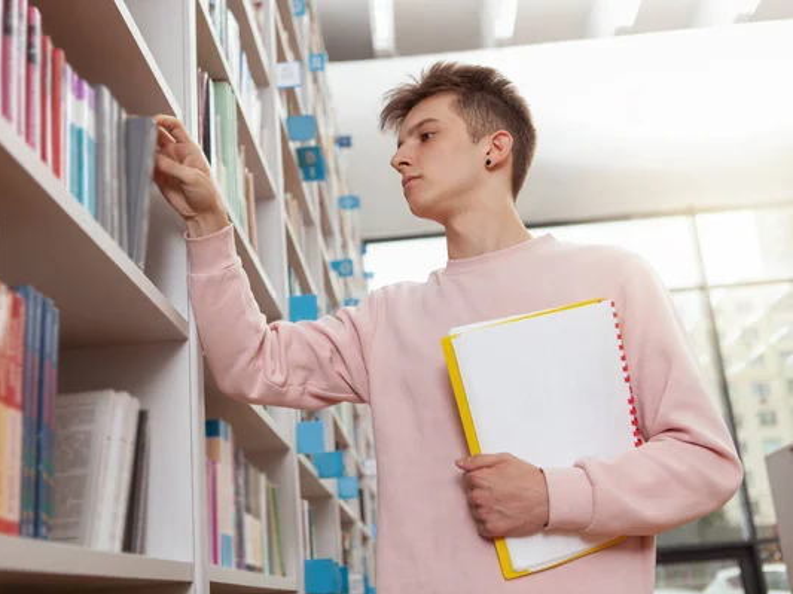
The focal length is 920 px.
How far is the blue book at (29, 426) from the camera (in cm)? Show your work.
Opposite edges: (29, 285), (32, 537)
Physical size ≈ 23.7 cm
Apparent size = sqrt((32 - 29)^2 + (537 - 285)^2) = 252 px
Distance = focal length * physical size / apparent size = 920 * 23.7 / 252 = 86.5 cm
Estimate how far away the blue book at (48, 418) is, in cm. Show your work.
Opposite edges: (52, 302), (42, 538)
Physical size ≈ 23.3 cm
Apparent size = sqrt((52 - 42)^2 + (538 - 302)^2) = 236 px
Distance = focal length * physical size / apparent size = 920 * 23.3 / 236 = 90.8 cm
